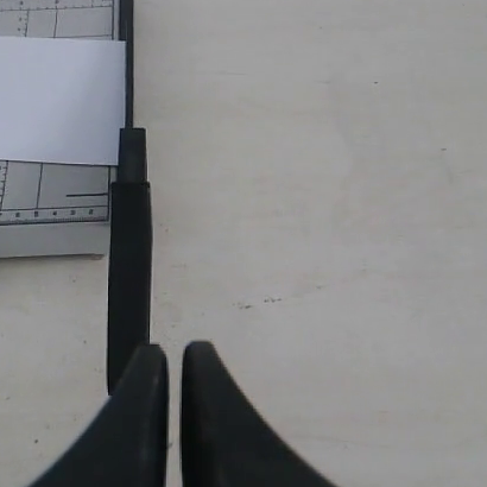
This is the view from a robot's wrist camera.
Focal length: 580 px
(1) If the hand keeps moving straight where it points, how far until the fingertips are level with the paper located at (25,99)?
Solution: ~10.9 in.
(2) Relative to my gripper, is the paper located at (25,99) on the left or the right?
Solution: Left.
